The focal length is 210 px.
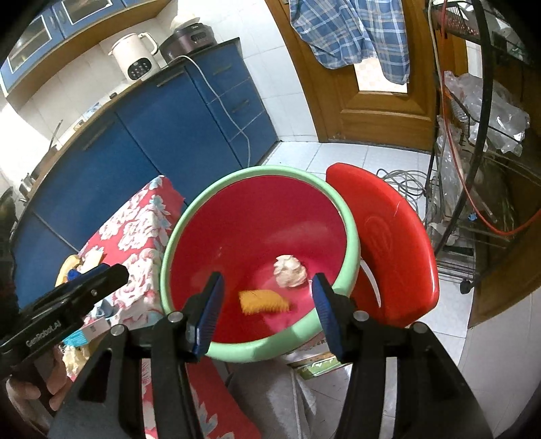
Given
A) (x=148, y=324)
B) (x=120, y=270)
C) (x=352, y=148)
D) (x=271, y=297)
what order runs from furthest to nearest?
1. (x=352, y=148)
2. (x=271, y=297)
3. (x=148, y=324)
4. (x=120, y=270)

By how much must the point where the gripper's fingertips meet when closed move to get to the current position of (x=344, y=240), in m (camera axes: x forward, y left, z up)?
(0.096, -0.084, 0.017)

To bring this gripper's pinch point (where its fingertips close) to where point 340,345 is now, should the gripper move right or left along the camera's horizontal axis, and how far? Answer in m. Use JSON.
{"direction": "right", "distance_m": 0.026}

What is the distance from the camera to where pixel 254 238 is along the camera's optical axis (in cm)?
38.3

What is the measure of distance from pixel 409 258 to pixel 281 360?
0.270 m

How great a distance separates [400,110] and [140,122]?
1164 millimetres

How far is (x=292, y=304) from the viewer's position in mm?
383

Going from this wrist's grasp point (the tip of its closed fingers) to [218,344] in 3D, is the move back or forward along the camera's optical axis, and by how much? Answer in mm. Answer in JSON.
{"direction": "forward", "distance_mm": 22}

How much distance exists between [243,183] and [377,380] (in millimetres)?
292

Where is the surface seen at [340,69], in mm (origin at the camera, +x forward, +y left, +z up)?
(748, -345, 741)

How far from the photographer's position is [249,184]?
30.7 cm

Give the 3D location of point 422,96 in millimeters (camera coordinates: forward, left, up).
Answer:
(623, -706, 588)

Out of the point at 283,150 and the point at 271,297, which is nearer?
the point at 271,297

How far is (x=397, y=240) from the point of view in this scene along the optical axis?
0.234 m

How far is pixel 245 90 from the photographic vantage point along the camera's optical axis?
3.309ft

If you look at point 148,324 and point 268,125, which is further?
point 268,125

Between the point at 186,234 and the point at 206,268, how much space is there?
7.2 centimetres

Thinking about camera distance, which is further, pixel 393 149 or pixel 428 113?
pixel 393 149

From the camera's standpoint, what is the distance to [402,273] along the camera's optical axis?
8.80 inches

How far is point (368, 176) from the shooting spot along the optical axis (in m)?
0.271

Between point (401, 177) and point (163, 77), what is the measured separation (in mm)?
1159

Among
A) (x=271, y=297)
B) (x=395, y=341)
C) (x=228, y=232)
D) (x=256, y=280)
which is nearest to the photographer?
(x=395, y=341)

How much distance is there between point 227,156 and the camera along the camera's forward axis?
1.036 metres

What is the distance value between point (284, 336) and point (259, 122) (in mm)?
1238

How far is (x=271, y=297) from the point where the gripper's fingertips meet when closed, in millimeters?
289

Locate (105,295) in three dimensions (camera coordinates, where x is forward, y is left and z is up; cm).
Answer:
(11.8, 12.8, -5.6)

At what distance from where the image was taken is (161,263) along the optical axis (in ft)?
0.837
